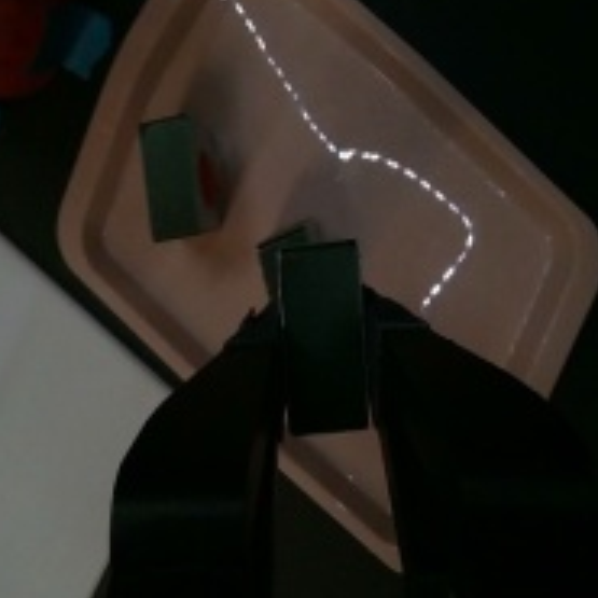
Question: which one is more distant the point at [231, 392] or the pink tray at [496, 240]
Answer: The pink tray at [496, 240], it's more distant.

